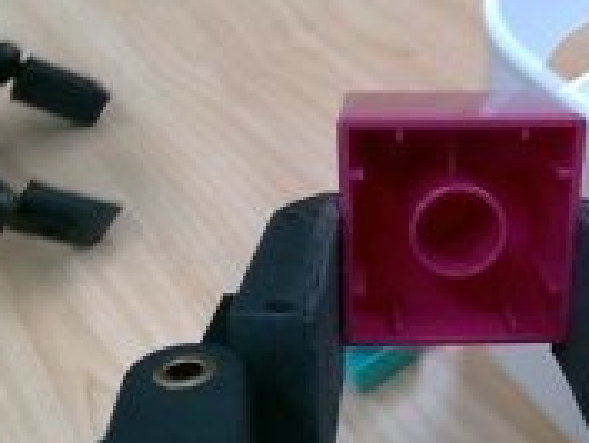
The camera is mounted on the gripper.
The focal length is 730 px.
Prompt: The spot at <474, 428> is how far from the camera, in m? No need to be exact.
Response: around 0.26 m

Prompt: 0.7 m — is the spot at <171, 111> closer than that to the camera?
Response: yes

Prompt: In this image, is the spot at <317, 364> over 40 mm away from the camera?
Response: yes

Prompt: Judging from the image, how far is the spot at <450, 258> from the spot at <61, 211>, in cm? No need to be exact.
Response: around 24 cm

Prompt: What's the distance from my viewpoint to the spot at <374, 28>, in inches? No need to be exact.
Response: around 16 in

